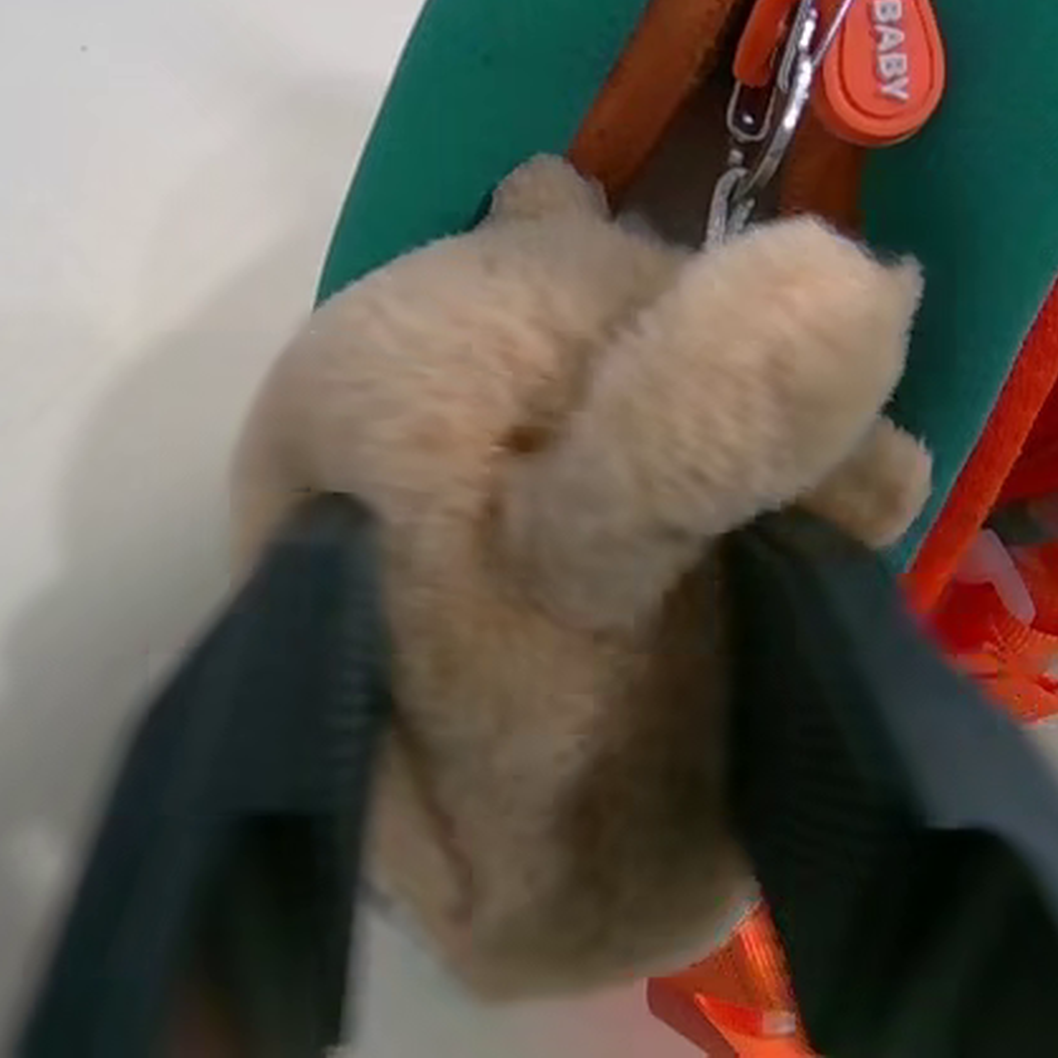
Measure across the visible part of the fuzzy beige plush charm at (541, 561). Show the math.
True size: about 5.1 cm
Endpoints: (242, 433), (723, 639)
Apparent size = sqrt((723 - 242)^2 + (639 - 433)^2) = 523 px
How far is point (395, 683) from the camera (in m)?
0.086
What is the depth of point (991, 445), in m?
0.098
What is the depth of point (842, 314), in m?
0.078
